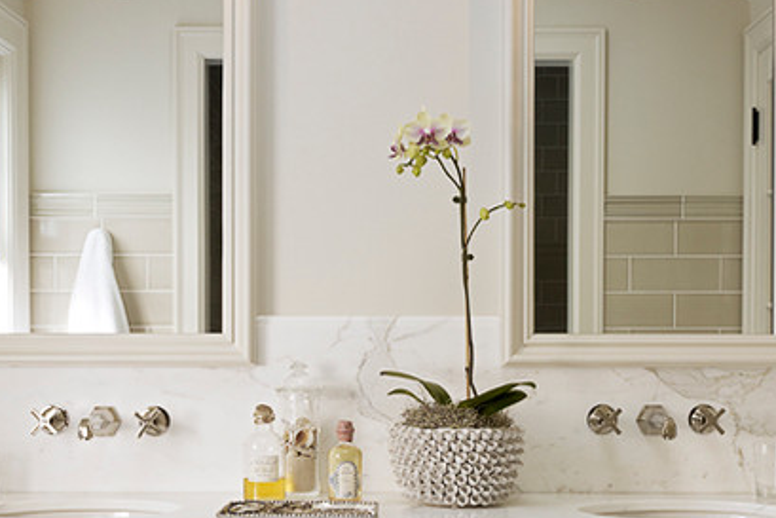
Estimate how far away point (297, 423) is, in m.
2.730
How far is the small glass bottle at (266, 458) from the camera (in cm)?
268.8
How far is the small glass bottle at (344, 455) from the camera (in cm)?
267.4
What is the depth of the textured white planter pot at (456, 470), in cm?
257.6
